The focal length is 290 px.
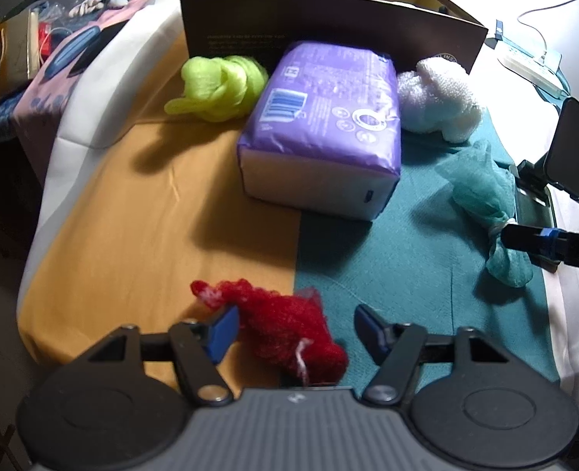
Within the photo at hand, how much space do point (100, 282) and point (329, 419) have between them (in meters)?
0.198

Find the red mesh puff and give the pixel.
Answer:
[289, 330]

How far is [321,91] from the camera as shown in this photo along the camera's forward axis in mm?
186

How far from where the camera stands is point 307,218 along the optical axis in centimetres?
20.9

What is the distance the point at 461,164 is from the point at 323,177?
11.1cm

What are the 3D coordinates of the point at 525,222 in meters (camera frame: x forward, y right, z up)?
(0.210, 0.229, 0.014)

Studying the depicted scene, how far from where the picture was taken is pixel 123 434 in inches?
1.59

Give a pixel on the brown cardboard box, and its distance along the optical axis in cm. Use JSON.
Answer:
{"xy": [328, 24], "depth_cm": 21.1}

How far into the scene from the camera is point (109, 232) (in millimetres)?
199

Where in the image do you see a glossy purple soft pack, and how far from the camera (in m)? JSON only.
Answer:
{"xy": [324, 125], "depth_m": 0.168}

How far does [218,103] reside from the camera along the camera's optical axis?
0.711ft

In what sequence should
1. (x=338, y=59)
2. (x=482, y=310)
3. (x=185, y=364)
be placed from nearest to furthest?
(x=185, y=364) < (x=482, y=310) < (x=338, y=59)

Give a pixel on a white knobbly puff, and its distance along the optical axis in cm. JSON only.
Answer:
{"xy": [441, 94], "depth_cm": 20.0}

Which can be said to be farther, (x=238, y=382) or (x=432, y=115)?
(x=432, y=115)

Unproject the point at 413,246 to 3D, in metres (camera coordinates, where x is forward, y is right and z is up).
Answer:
(0.201, 0.092, -0.008)

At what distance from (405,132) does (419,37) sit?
106 millimetres

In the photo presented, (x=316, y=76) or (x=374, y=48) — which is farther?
(x=374, y=48)

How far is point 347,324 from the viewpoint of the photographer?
0.174 m

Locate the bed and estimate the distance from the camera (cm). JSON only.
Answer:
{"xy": [142, 229], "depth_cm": 20.0}

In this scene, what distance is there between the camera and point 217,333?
0.351ft

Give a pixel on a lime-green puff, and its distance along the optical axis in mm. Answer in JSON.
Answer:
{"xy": [220, 84], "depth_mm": 207}

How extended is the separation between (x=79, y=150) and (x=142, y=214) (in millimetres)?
181

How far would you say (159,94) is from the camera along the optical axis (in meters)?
0.279
